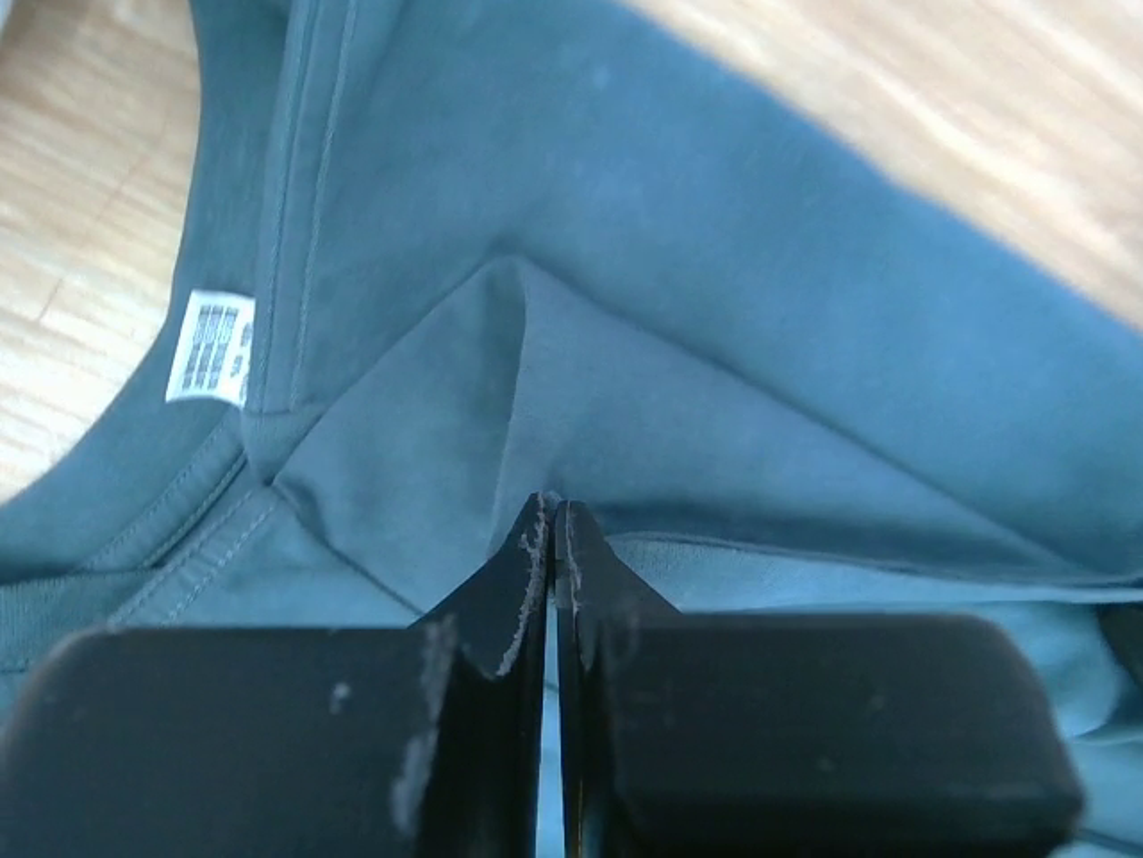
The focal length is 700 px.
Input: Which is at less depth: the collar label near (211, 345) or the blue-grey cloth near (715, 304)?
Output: The collar label.
